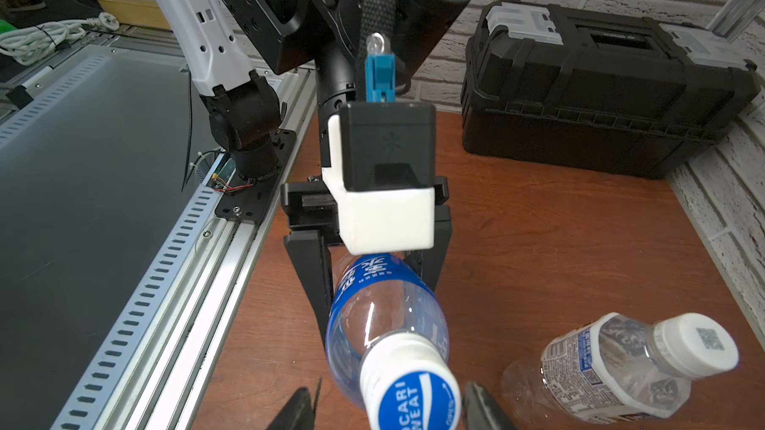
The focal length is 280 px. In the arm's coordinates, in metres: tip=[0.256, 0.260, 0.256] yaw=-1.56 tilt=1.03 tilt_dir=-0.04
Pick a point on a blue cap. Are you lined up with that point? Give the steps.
Blue cap: pixel (415, 414)
Going straight down, the gripper lands at: (393, 403)
Error right in the image ≈ 0.005 m
Error up in the image ≈ -0.004 m
Image right, in the arm's axes = (cos(yaw), sin(yaw)) = (cos(-1.56), sin(-1.56)) = (0.011, -1.000)
Image up, in the arm's axes = (-sin(yaw), cos(yaw)) = (1.000, 0.011)
Move = error right * image right + error up * image up = 0.005 * (0.011, -1.000) + (-0.004) * (1.000, 0.011) = (-0.004, -0.005) m
Target = tip + move = (0.256, 0.260) + (-0.004, -0.005) = (0.252, 0.255) m
Length of the move = sqrt((-0.004)^2 + (-0.005)^2) = 0.006 m
Lined up (within 0.02 m)? 0.006 < 0.02, so yes
